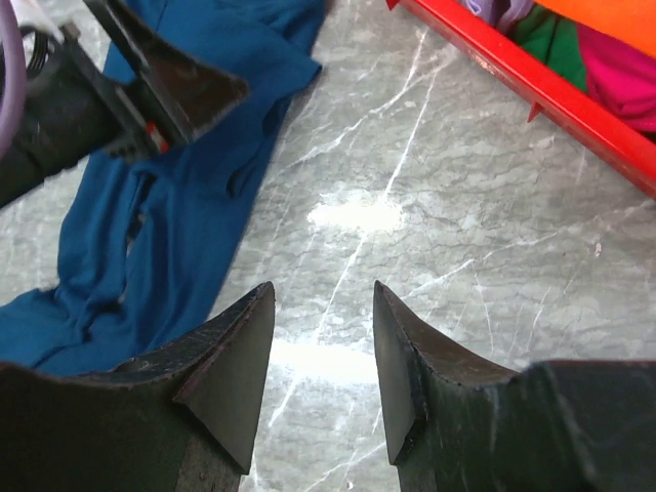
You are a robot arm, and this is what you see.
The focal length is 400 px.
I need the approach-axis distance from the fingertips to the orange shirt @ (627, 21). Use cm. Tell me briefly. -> Roughly 12.1 cm.
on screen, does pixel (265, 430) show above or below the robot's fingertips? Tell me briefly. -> In the frame, pixel (265, 430) is below the robot's fingertips.
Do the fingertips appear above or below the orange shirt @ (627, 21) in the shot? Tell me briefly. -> In the shot, the fingertips are below the orange shirt @ (627, 21).
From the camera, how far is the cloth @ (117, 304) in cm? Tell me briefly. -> That's 41.4 cm.
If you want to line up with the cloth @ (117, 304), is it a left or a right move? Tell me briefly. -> Easy: left.
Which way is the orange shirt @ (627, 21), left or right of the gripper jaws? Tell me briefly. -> Right for the orange shirt @ (627, 21).
